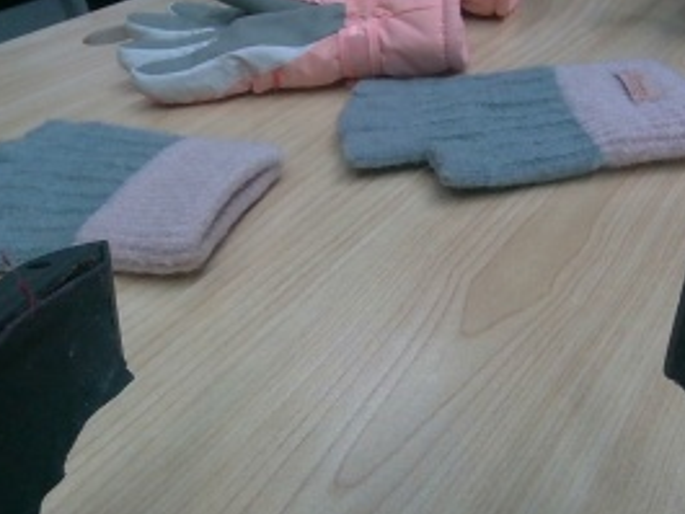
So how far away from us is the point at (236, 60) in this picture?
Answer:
30 cm.
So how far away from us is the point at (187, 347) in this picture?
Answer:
17 cm.
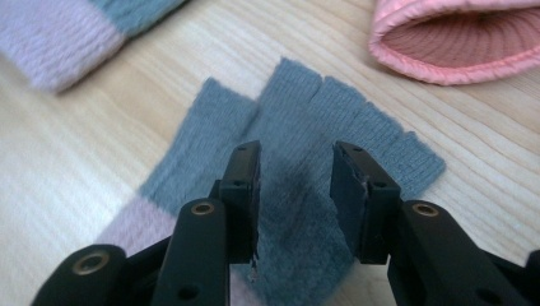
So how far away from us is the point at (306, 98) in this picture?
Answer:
13 cm.
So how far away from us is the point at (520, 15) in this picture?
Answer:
13 cm.
